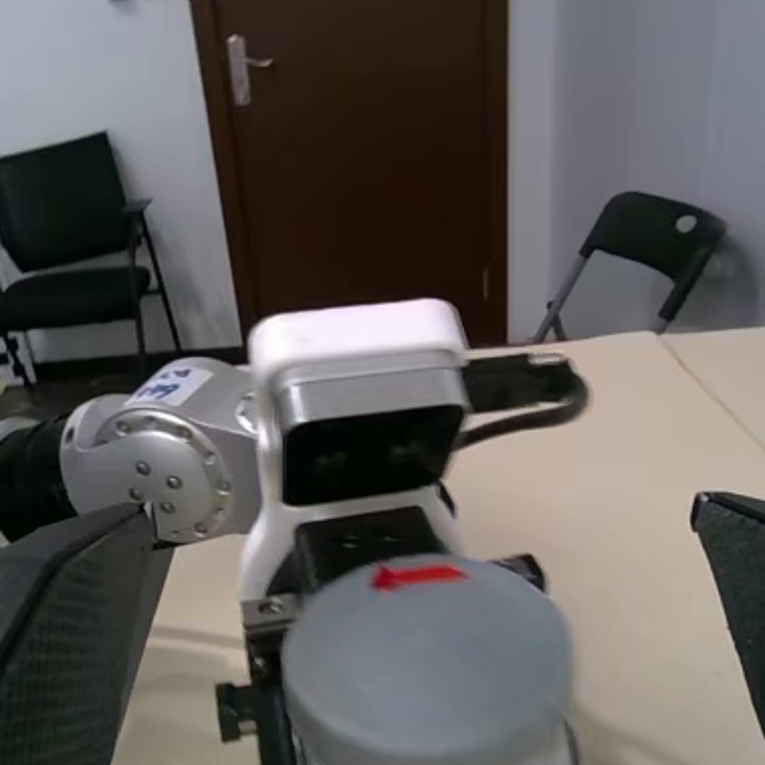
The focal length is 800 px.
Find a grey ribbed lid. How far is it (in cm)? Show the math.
Position in the image: (430, 685)
Endpoints: (283, 672), (572, 672)
Apparent size = 572 - 283 = 289 px
Actual size: about 4.4 cm
Distance from the camera = focal length * actual size / apparent size = 800 * 4.4 / 289 = 12.2 cm
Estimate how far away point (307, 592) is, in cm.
18.7
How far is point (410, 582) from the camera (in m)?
0.142
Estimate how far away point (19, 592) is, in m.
0.069
